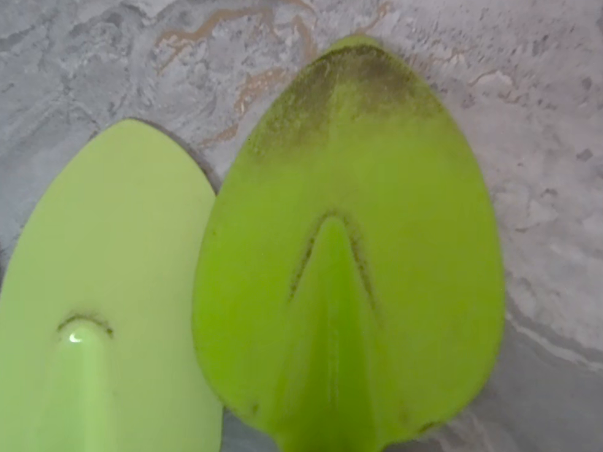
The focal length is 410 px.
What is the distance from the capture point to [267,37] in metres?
0.13

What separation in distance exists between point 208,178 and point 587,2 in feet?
0.38

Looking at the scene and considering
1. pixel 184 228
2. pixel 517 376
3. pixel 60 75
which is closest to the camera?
pixel 517 376

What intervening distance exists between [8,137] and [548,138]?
0.543 feet

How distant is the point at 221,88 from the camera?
13.1cm

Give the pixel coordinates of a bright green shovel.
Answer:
(342,270)

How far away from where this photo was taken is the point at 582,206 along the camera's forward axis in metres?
0.10

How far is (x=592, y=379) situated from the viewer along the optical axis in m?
0.09

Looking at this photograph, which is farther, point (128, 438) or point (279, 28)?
point (279, 28)

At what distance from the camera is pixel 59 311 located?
0.377 ft

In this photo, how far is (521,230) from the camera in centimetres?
10.3

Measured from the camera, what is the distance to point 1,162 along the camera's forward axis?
14.4cm

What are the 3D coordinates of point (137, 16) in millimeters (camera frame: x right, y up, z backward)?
(-52, 63, -143)

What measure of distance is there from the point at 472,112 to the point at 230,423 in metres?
0.10

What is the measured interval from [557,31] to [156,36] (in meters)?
0.12

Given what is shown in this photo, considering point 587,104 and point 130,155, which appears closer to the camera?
point 587,104

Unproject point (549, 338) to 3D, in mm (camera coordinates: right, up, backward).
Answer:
(62, -26, -96)

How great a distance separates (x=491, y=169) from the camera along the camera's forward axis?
108 millimetres
